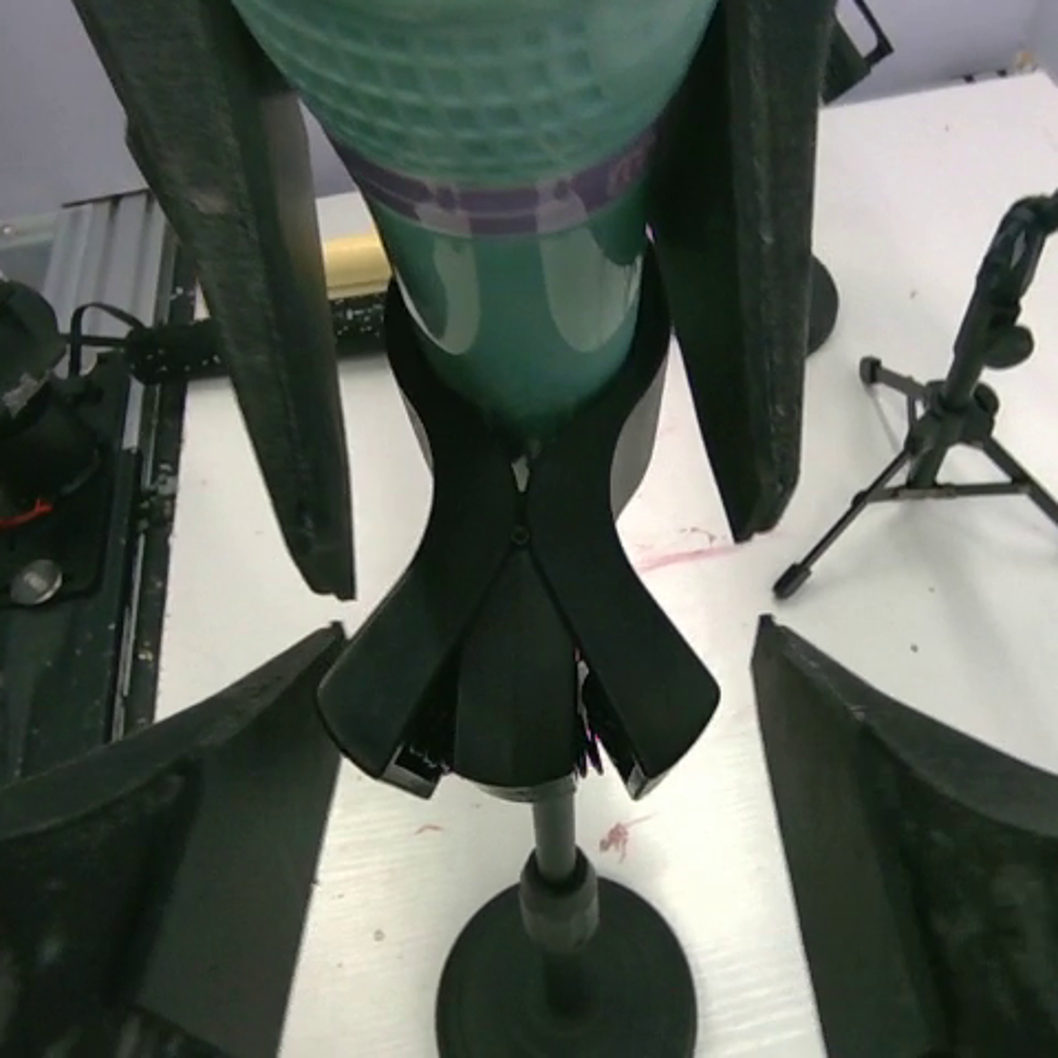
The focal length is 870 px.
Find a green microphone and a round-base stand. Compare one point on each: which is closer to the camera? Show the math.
Green microphone: at (486, 122), depth ~ 7.4 cm
Round-base stand: at (633, 979), depth ~ 37.4 cm
Compare the depths: 7.4 < 37.4
Closer to the camera: green microphone
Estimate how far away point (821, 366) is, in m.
0.56
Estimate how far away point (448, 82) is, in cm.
6.9
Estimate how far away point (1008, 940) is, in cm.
6.2
